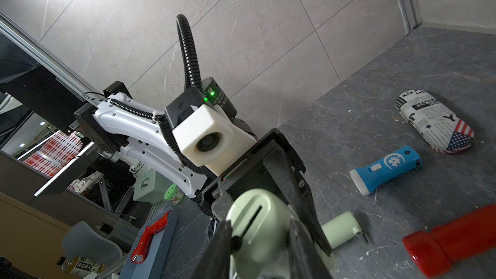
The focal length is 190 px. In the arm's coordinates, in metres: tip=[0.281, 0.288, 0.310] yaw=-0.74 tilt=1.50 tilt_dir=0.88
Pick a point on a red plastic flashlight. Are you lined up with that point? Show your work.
Red plastic flashlight: at (481, 230)
Going straight down, the gripper lands at: (263, 229)
Offset right in the image ≈ 0.142 m
Offset up in the image ≈ 0.080 m
Image right, in the arm's axes = (cos(yaw), sin(yaw)) = (cos(-0.74), sin(-0.74)) = (0.738, -0.674)
Image up, in the arm's axes = (-sin(yaw), cos(yaw)) = (0.674, 0.738)
Move = offset right · image right + offset up · image up = 0.142 · (0.738, -0.674) + 0.080 · (0.674, 0.738) = (0.159, -0.037) m
Goal = tip + move = (0.281, 0.288) + (0.159, -0.037) = (0.440, 0.251) m
Distance to move = √(0.159² + (-0.037)²) = 0.163 m
Lined up (within 0.02 m)? 0.163 ≥ 0.02, so no
